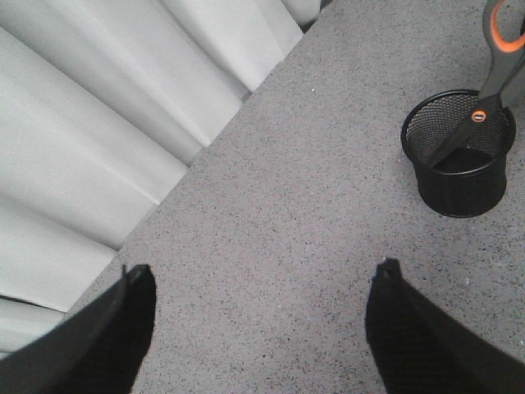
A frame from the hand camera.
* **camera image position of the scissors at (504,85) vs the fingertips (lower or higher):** Higher.
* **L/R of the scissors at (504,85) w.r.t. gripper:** Right.
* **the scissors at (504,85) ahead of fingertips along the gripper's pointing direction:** 218 millimetres.
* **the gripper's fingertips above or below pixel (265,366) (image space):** Above.
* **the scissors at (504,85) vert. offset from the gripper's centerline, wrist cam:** Up 30 millimetres.
